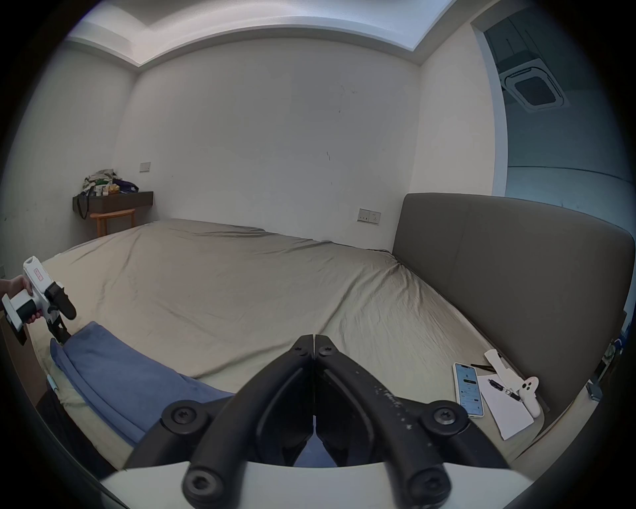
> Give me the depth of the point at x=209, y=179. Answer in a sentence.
The camera is 1.30 meters from the point at x=209, y=179.
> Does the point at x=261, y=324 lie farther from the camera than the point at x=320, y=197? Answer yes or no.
no
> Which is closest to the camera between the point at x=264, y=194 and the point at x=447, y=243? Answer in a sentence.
The point at x=447, y=243 is nearer the lens.
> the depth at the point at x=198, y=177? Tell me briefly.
Somewhere near 1.29 meters.
